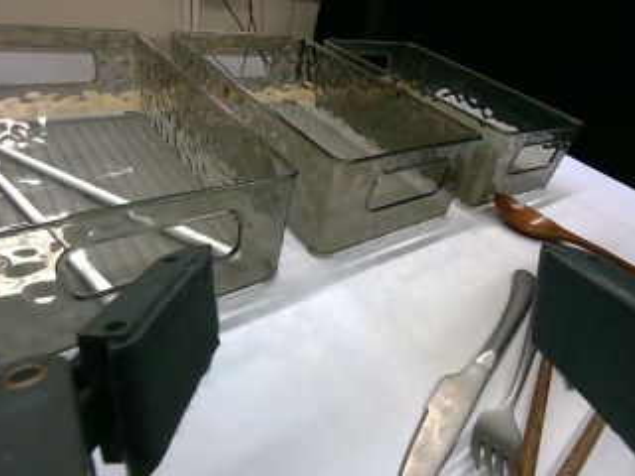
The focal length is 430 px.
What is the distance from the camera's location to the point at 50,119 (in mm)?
384

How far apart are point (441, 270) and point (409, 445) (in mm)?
144

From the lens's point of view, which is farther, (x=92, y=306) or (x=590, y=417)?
(x=590, y=417)

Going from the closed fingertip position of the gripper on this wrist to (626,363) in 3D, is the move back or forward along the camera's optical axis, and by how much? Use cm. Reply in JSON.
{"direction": "back", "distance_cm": 3.9}

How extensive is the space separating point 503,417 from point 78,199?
29.8 cm

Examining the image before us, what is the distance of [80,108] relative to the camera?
39.5cm

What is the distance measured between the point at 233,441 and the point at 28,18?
3.401ft

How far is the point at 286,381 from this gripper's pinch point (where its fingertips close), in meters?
0.128

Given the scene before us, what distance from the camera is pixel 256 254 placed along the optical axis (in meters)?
0.253

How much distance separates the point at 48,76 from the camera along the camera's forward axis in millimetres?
368

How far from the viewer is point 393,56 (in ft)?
1.895

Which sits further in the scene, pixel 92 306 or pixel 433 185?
pixel 433 185

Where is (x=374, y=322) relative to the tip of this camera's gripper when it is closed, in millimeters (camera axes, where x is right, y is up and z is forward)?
(19, -44, 149)

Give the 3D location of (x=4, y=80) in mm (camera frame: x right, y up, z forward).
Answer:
(-248, 126, 354)

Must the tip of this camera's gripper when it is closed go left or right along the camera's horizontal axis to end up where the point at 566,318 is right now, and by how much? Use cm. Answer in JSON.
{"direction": "right", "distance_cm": 3.7}

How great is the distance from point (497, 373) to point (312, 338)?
10.9 centimetres

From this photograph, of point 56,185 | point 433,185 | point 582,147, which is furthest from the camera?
point 582,147

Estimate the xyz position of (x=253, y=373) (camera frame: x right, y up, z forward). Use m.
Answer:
(-0.032, -0.069, 0.219)

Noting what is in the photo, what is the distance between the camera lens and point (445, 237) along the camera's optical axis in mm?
351

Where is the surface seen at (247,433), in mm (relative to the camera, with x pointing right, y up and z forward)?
(-31, -88, 194)

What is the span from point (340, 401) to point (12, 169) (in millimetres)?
280

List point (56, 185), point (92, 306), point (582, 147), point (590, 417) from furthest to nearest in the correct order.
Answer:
point (582, 147)
point (56, 185)
point (590, 417)
point (92, 306)

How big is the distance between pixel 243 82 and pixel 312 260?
0.273m

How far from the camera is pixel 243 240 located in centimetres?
23.7

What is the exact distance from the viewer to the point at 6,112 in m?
0.367

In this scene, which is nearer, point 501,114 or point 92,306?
point 92,306

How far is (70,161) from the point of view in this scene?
33.9 centimetres
